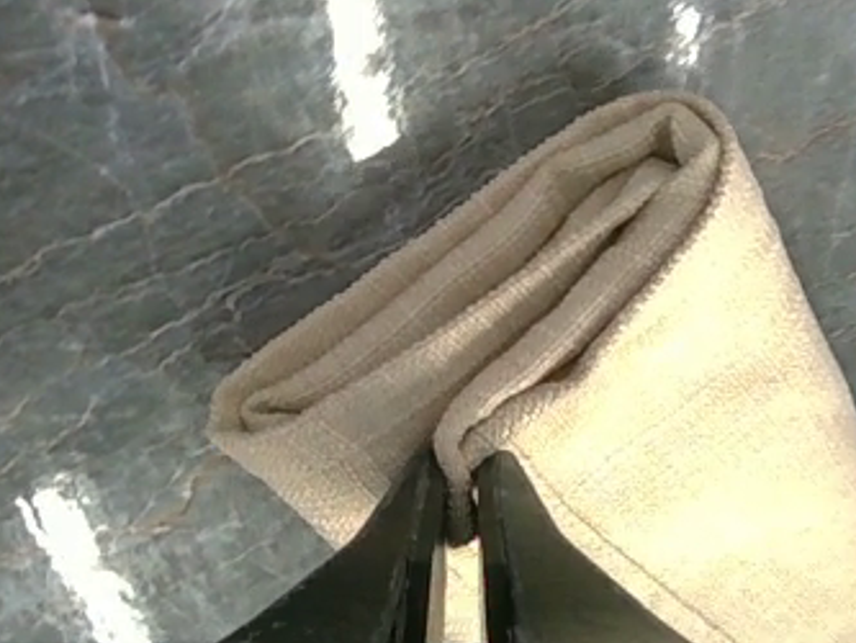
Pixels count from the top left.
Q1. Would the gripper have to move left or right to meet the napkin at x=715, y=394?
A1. Right

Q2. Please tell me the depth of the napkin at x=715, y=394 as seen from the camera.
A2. 172mm

